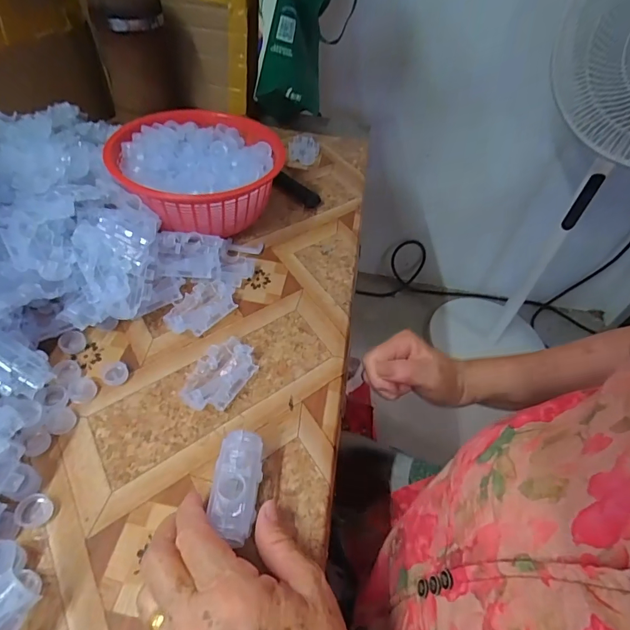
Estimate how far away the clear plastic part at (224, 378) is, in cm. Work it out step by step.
Opposite edges: (246, 344), (192, 408)
Real span ≈ 7.1 cm
Span in the image = √((246 - 192)² + (408 - 344)²) = 84 px
Focal length ≈ 430 px
Depth = focal length · real span / span in the image = 430 · 7.1 / 84 = 36.3 cm
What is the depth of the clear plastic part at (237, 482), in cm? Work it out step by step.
Opposite edges: (249, 431), (228, 543)
Real span ≈ 7.4 cm
Span in the image = √((249 - 228)² + (543 - 431)²) = 114 px
Depth = focal length · real span / span in the image = 430 · 7.4 / 114 = 27.9 cm
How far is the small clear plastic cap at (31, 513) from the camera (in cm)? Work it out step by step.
Opposite edges: (14, 510), (54, 510)
Real span ≈ 2.6 cm
Span in the image = 54 - 14 = 40 px
Depth = focal length · real span / span in the image = 430 · 2.6 / 40 = 27.9 cm
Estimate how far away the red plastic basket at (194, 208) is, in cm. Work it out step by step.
Opposite edges: (103, 163), (286, 163)
Real span ≈ 21.3 cm
Span in the image = 286 - 103 = 183 px
Depth = focal length · real span / span in the image = 430 · 21.3 / 183 = 50.0 cm
